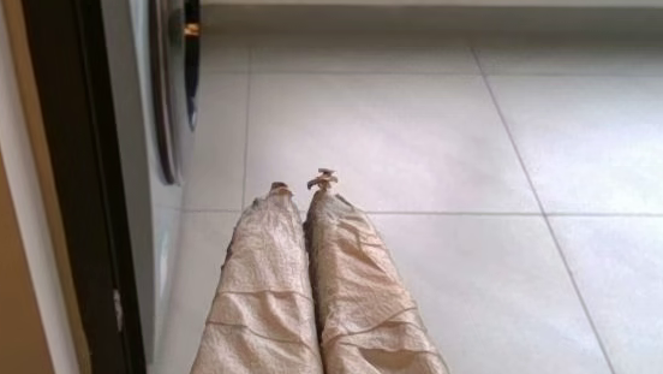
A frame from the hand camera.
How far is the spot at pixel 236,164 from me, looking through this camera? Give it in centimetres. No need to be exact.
Around 173 centimetres

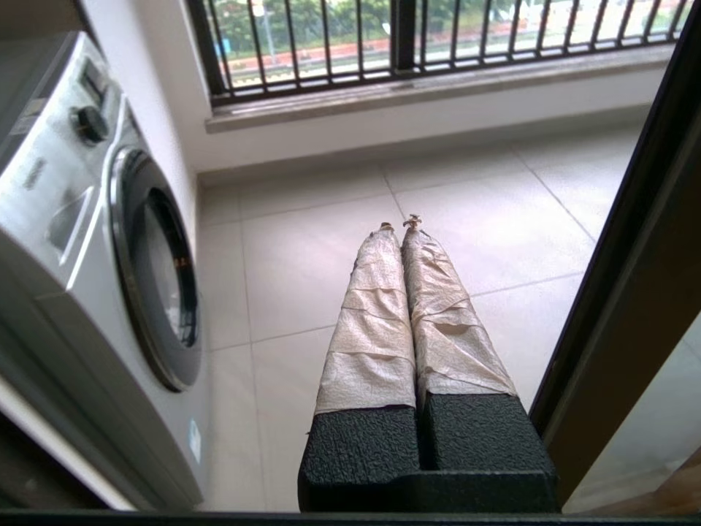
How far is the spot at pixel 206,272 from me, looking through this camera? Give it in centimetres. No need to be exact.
Around 166 centimetres

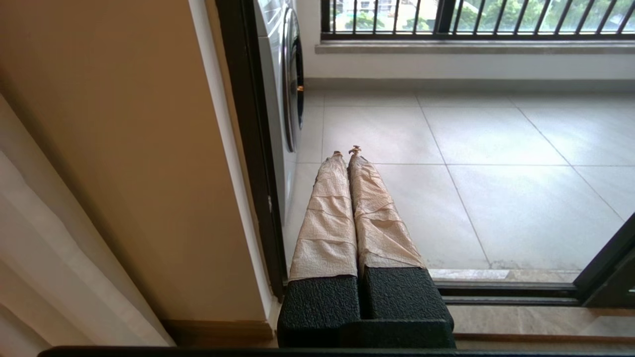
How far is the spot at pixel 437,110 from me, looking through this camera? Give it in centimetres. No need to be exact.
Around 194 centimetres

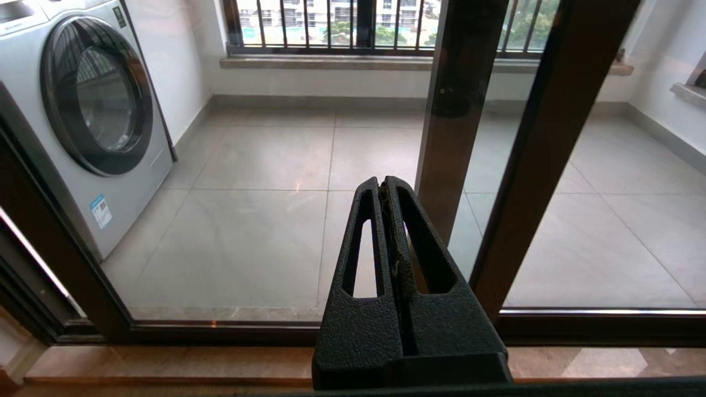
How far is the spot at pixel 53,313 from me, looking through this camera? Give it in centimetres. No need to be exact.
Around 94 centimetres

